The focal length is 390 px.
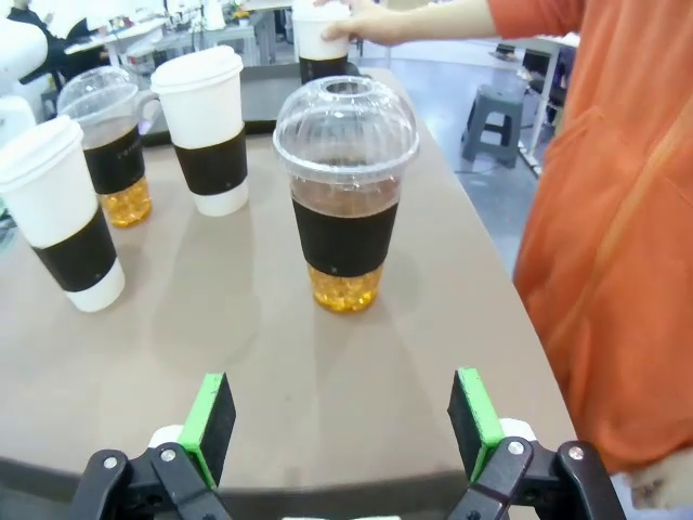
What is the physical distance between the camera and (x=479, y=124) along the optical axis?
206.3 cm

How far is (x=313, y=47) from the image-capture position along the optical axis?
1.651 ft

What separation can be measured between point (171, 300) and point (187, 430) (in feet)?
0.830

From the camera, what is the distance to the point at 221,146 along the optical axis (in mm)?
354

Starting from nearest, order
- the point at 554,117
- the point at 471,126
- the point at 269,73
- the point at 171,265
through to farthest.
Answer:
the point at 171,265
the point at 269,73
the point at 471,126
the point at 554,117

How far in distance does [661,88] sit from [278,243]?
0.363m

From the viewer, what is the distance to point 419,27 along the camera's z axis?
476mm

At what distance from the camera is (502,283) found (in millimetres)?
345

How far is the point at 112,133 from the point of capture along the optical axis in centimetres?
31.6

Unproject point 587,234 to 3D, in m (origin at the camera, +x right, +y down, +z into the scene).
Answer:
(0.208, -0.030, 0.296)

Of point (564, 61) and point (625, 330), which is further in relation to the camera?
point (564, 61)

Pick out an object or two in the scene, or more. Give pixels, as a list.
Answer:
- clear domed cup (347, 206)

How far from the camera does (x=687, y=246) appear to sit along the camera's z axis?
0.196m

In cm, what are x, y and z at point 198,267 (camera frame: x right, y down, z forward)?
(-14.2, -0.2, 35.7)

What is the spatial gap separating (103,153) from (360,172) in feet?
0.920

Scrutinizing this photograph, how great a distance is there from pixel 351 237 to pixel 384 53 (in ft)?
13.749

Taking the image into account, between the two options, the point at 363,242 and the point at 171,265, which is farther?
the point at 171,265

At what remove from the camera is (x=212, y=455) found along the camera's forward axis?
10.4cm
